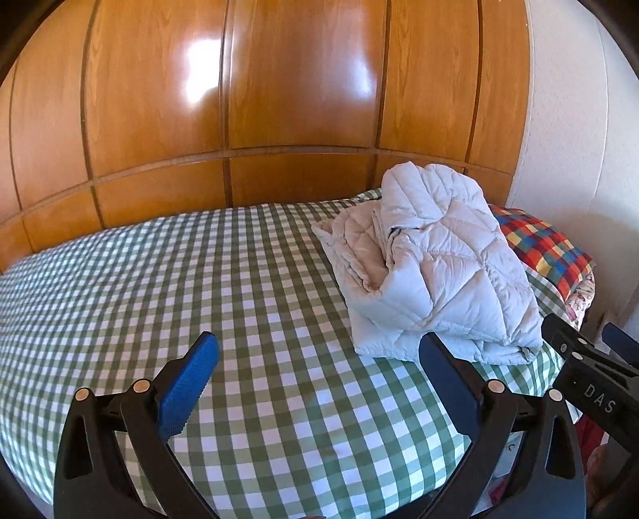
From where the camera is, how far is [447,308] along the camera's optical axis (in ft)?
0.61

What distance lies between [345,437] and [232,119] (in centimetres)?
64.2

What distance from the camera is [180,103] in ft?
1.39

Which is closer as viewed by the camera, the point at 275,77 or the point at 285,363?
the point at 285,363

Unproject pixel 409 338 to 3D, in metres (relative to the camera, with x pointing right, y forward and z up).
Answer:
(0.089, 0.222, -0.066)

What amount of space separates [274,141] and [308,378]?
549 millimetres

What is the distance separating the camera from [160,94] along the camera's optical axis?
1.278 feet

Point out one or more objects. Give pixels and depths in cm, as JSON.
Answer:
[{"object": "green checked bed", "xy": [239, 279], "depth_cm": 35.7}]

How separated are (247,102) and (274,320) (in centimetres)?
50.8

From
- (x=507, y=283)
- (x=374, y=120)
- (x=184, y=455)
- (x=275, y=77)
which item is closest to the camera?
(x=184, y=455)

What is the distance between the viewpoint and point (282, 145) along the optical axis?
22.27 inches

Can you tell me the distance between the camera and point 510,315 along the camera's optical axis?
0.19 m

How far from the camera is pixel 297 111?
0.52m

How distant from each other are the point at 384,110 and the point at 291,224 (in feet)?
1.38

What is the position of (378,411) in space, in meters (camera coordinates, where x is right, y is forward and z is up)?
(0.058, 0.203, -0.136)

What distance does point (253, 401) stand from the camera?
0.21 m

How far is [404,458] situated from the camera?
0.16 m

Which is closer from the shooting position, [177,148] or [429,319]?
[429,319]
